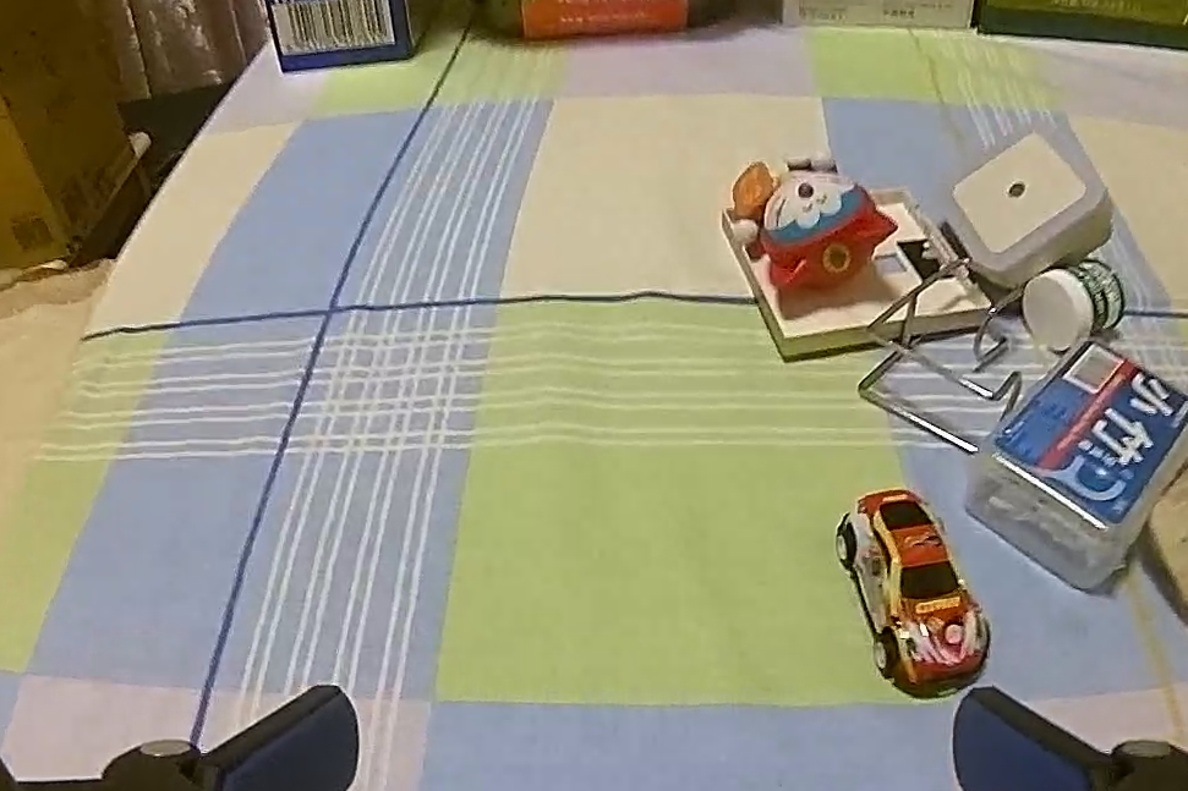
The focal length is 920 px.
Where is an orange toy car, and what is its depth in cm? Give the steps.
Pixel: (910, 583)
Edges: (863, 610), (960, 576)
Apparent size = sqrt((960 - 863)**2 + (610 - 576)**2) = 103 px
Real size ~ 2.9 cm
Distance from the camera = focal length * real size / apparent size = 920 * 2.9 / 103 = 25.9 cm
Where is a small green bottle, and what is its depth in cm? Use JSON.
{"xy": [1069, 298], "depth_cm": 32.1}
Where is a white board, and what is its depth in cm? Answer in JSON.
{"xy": [801, 322], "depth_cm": 34.2}
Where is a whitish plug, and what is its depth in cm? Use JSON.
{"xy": [1027, 204], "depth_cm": 33.4}
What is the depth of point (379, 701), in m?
0.246
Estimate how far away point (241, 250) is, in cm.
38.8
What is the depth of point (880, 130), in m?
0.442
